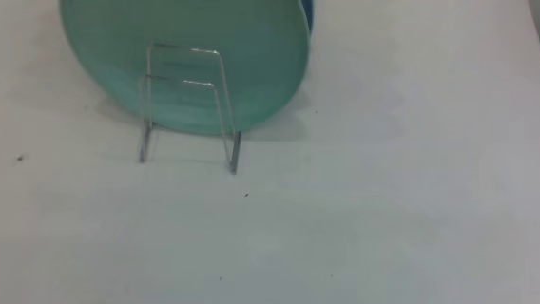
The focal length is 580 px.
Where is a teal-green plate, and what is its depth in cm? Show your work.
Pixel: (260, 37)
Opposite edges: (84, 66), (305, 66)
Span in pixels = 305 − 84 = 221 px
Actual span ≈ 19.9 cm
Distance = focal length × actual span / span in pixels = 580 × 19.9 / 221 = 52.2 cm
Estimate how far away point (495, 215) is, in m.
0.52
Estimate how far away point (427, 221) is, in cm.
51.2
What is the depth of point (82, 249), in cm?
48.6
